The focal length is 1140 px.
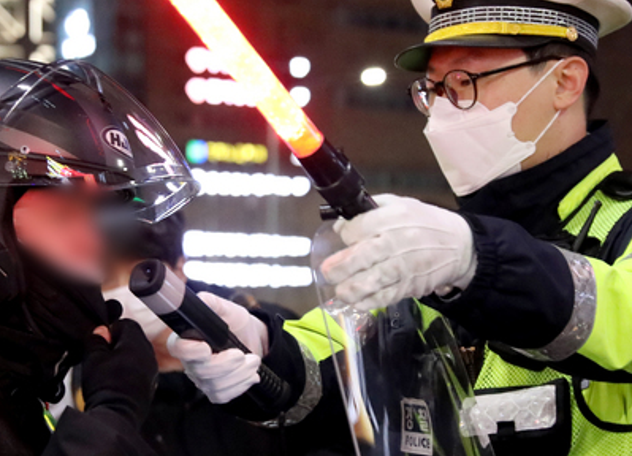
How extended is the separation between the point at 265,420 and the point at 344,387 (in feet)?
2.33

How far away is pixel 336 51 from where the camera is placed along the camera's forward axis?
34856 millimetres

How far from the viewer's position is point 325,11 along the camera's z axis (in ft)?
113

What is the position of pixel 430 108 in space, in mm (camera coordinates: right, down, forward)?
(237, -249, 2408)

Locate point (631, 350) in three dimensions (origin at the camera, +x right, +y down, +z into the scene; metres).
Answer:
(0.47, 0.18, 1.74)

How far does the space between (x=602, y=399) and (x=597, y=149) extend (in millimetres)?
513

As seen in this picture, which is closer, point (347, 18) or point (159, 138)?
point (159, 138)

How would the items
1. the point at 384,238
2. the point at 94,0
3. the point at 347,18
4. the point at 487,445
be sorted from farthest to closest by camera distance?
1. the point at 347,18
2. the point at 94,0
3. the point at 487,445
4. the point at 384,238

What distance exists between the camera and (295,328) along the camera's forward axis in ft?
8.40

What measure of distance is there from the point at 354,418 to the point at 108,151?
0.72 metres

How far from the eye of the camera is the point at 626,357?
1733 mm

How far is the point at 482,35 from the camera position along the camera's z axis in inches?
89.4

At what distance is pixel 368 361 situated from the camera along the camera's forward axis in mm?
1696

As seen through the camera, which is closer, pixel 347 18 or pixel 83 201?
pixel 83 201

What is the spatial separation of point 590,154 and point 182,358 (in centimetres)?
89

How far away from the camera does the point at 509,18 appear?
2272 millimetres

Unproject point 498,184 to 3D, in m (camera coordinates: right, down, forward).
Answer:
(0.36, -0.09, 2.29)

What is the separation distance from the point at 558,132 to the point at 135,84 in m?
22.2

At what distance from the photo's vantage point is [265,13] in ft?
108

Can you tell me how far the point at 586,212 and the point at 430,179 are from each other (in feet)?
104

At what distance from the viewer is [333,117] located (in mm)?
32702

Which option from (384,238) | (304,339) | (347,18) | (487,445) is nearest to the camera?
(384,238)

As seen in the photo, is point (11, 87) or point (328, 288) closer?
point (328, 288)
